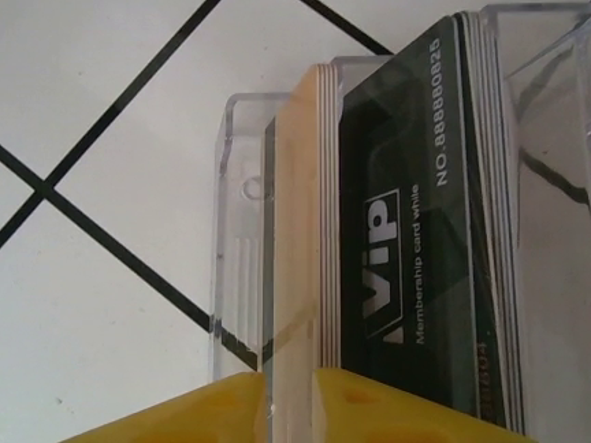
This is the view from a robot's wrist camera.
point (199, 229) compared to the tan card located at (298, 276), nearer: tan card located at (298, 276)
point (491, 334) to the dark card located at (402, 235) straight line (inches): 1
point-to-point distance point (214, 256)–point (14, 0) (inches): 4
